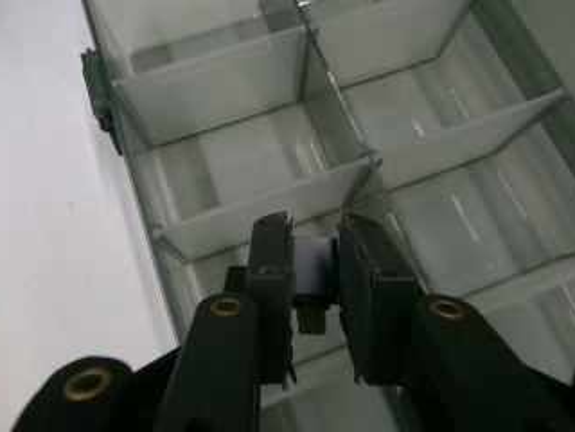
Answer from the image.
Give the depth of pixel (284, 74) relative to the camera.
The camera is 0.140 m from pixel (284, 74).
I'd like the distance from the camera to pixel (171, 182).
0.150 m.
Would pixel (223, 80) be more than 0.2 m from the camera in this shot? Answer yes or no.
No
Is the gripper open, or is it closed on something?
The gripper is closed on a small object held between its fingers.
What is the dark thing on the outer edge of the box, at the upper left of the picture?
It looks like a dark plastic latch or clip on the side of the box.
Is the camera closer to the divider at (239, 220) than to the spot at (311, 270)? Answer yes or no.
No
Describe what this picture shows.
A black two-fingered gripper holds a small grey and dark object over a clear plastic box split into compartments, which sits on a white surface.
